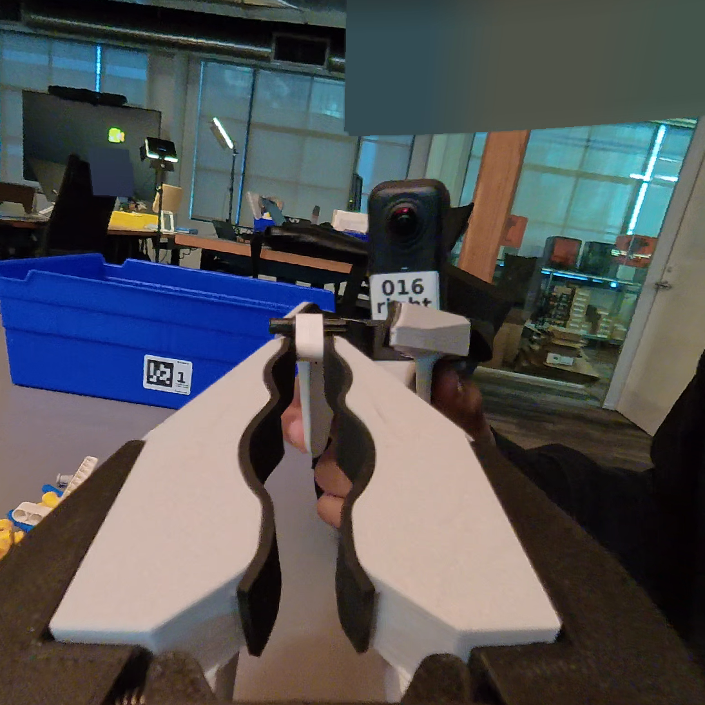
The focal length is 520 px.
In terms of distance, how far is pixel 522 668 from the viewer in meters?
0.059

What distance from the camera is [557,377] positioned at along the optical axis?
443.6 centimetres

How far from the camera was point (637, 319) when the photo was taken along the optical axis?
145.03 inches

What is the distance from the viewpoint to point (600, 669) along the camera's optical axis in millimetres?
60

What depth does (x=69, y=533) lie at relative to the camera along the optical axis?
72mm

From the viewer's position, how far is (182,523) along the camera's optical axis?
7.5 cm

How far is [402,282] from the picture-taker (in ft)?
1.000

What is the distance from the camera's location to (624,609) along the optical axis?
0.220ft

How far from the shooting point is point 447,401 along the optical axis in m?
0.232

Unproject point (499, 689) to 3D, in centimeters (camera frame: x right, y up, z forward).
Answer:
(1.6, -3.9, 5.7)

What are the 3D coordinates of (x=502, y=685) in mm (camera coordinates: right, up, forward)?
(17, -38, 57)
